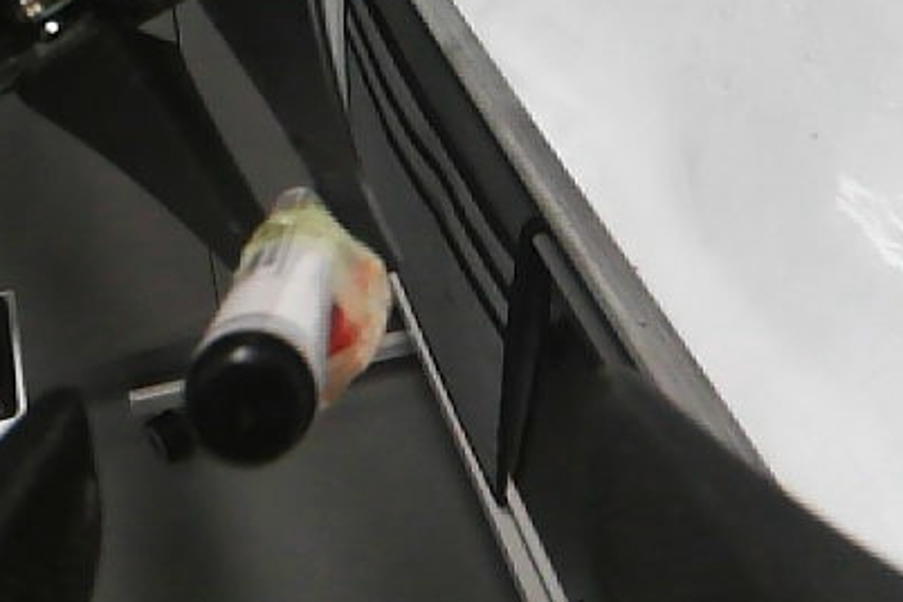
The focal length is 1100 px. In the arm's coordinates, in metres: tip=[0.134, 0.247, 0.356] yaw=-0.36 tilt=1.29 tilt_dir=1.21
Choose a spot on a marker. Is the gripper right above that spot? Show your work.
Marker: pixel (268, 353)
Going straight down, the gripper lands at: (348, 459)
Gap right in the picture ≈ -0.007 m
Gap up in the picture ≈ 0.003 m
Picture right, in the arm's axes = (cos(yaw), sin(yaw)) = (cos(-0.36), sin(-0.36)) = (0.936, -0.352)
Picture up, in the arm's axes = (-sin(yaw), cos(yaw)) = (0.352, 0.936)
Move = gap right × picture right + gap up × picture up = -0.007 × (0.936, -0.352) + 0.003 × (0.352, 0.936) = (-0.005, 0.005) m
New position = tip + move = (0.134, 0.247) + (-0.005, 0.005) = (0.129, 0.252) m
Distance to move = √((-0.005)² + 0.005²) = 0.007 m
Lined up (within 0.02 m)? 0.007 < 0.02, so yes
